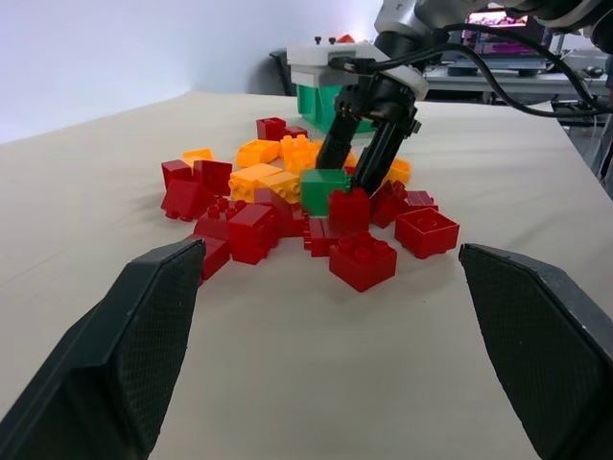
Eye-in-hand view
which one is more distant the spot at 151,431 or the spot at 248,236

the spot at 248,236

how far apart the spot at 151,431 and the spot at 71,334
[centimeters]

2.4 cm

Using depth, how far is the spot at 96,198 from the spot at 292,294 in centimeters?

25.3 cm

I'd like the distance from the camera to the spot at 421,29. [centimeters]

27.9 cm

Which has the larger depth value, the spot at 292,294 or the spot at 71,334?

the spot at 292,294

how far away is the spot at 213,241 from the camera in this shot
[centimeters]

26.6 cm

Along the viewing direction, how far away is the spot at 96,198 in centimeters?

37.3 cm

